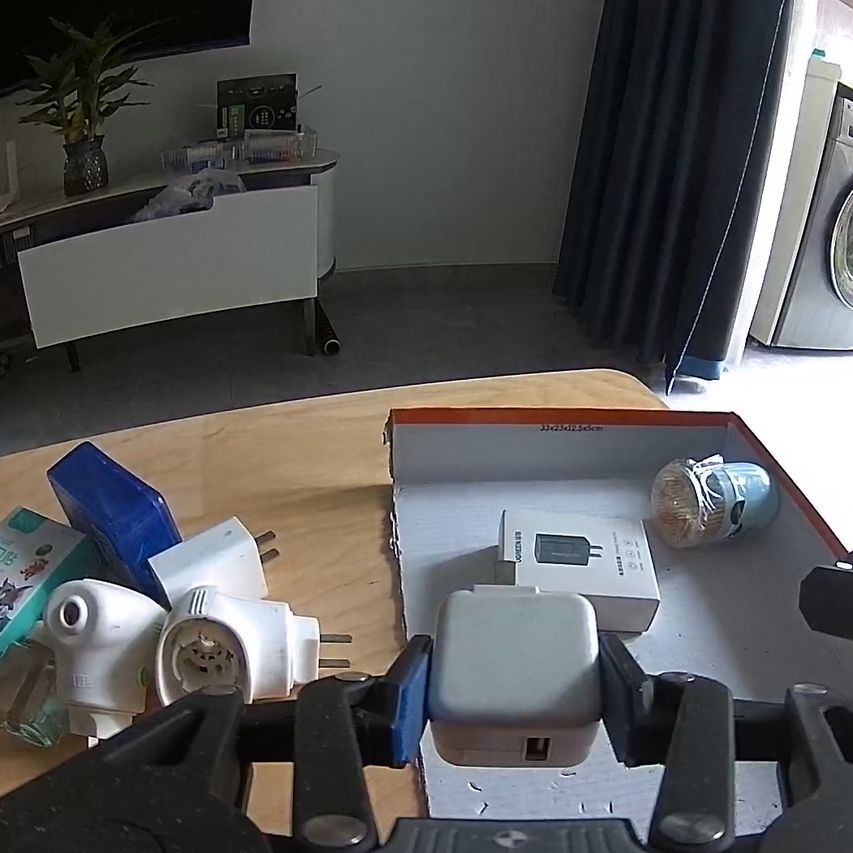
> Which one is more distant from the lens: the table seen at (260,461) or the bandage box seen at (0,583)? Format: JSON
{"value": "table"}
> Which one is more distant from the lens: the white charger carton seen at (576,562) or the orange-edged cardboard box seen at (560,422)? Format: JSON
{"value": "orange-edged cardboard box"}
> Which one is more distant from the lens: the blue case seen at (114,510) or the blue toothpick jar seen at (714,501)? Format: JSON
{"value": "blue toothpick jar"}
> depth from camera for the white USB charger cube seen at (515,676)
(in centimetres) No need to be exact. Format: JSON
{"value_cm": 13}
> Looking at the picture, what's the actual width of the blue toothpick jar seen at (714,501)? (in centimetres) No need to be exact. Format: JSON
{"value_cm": 5}
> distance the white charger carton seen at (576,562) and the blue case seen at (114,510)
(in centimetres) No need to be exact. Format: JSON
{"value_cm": 23}
